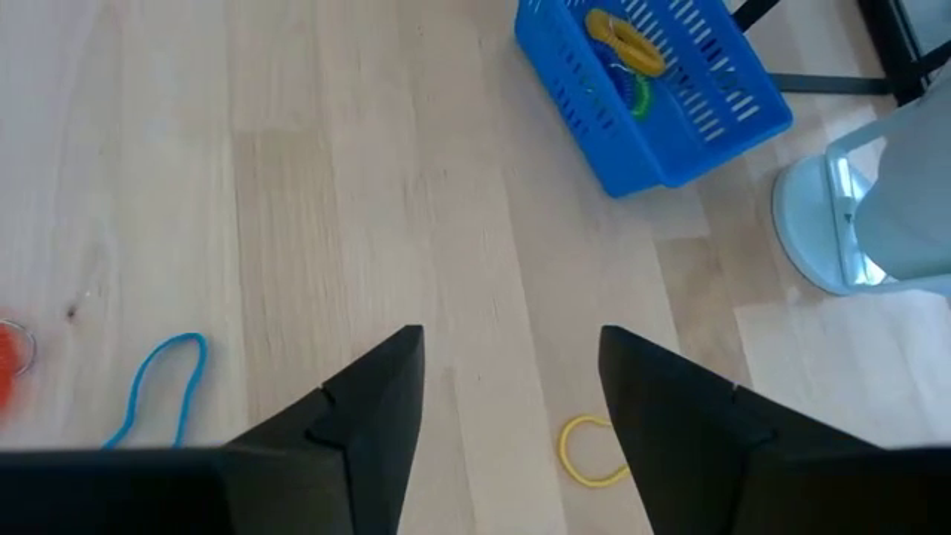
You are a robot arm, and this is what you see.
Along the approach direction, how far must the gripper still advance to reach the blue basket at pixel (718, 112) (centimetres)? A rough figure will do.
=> 23 cm ahead.
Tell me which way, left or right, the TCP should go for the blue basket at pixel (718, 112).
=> My answer: right.
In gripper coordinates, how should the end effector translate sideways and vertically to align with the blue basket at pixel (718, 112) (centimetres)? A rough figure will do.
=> It's 15 cm to the right and 4 cm up.
